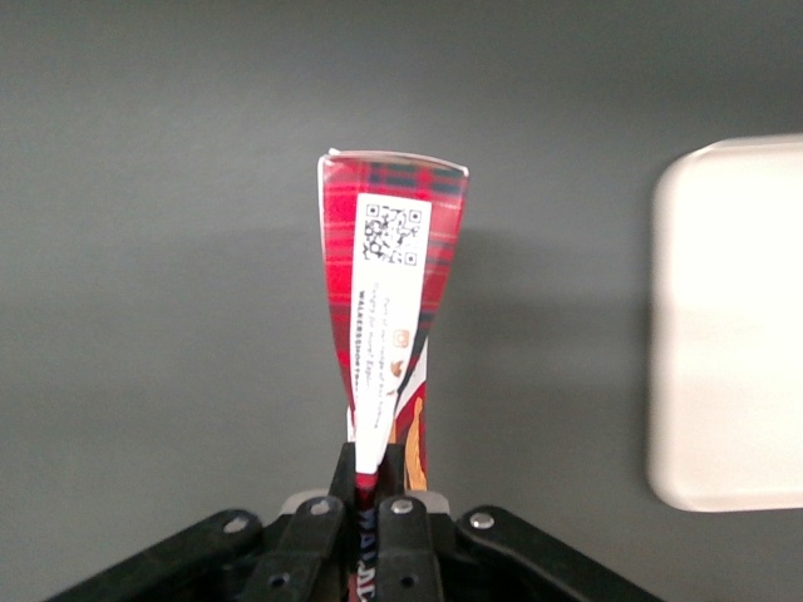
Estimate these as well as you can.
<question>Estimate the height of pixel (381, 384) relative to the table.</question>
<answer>Roughly 8.9 inches</answer>
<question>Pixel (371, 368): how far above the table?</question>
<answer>Roughly 8.8 inches</answer>
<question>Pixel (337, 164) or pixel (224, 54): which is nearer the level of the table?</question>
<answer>Pixel (224, 54)</answer>
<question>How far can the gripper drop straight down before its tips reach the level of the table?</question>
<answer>Roughly 7.6 inches</answer>
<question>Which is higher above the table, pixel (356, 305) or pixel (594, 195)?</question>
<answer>Pixel (356, 305)</answer>
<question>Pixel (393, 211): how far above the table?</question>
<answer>Roughly 8.7 inches</answer>
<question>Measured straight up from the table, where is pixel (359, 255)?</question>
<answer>Roughly 8.7 inches</answer>
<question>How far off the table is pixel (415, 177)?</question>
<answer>Roughly 8.6 inches</answer>
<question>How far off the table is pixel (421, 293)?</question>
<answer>Roughly 8.7 inches</answer>
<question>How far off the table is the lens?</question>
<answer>Roughly 13.6 inches</answer>
